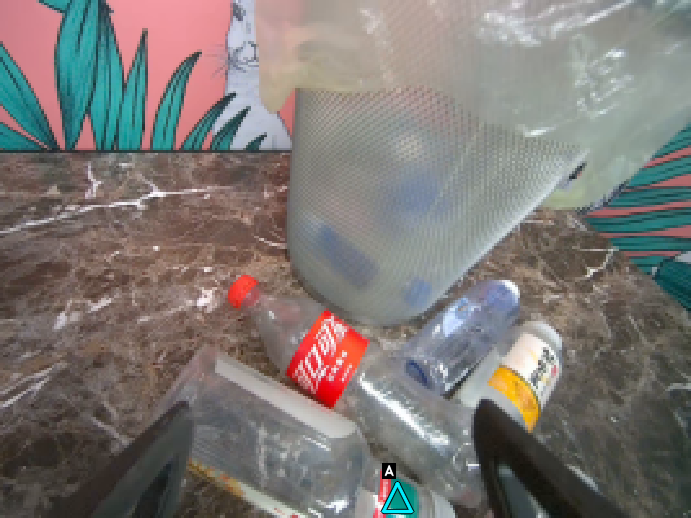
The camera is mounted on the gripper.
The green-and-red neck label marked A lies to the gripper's right.
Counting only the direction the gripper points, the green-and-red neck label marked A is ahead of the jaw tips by 38 mm.
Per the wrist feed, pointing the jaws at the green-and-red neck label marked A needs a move down.
